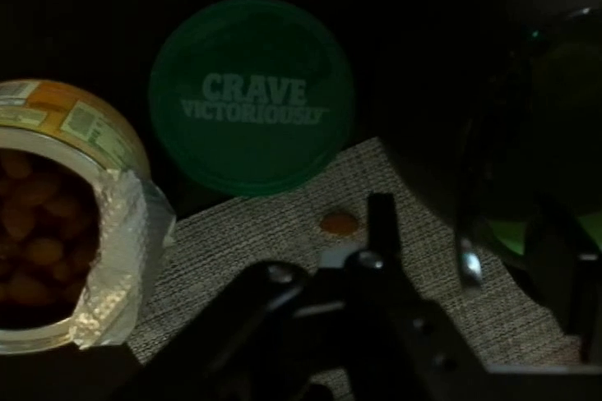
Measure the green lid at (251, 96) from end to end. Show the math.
Real size: about 8.4 cm
Opposite edges: (169, 152), (335, 41)
Apparent size = sqrt((335 - 169)^2 + (152 - 41)^2) = 200 px
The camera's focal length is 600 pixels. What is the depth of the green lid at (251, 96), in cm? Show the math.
Distance = focal length * real size / apparent size = 600 * 8.4 / 200 = 25.2 cm
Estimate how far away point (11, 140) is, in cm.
18.9
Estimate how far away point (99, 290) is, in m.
0.210
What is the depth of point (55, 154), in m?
0.192
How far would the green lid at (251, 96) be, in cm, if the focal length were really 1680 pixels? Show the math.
Distance = focal length * real size / apparent size = 1680 * 8.4 / 200 = 70.6 cm
